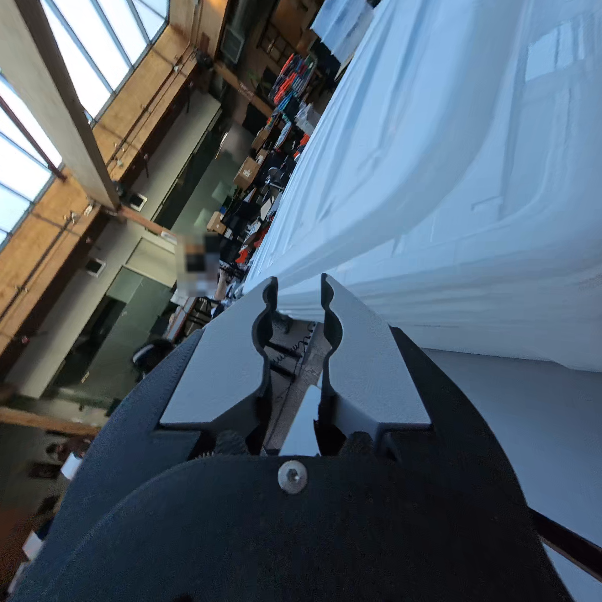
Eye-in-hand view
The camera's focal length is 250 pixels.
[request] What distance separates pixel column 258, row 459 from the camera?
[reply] Its depth is about 5.3 centimetres.
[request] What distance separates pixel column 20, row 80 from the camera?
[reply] Its depth is about 243.6 centimetres.
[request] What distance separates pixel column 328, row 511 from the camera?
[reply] Its depth is about 4.5 centimetres.
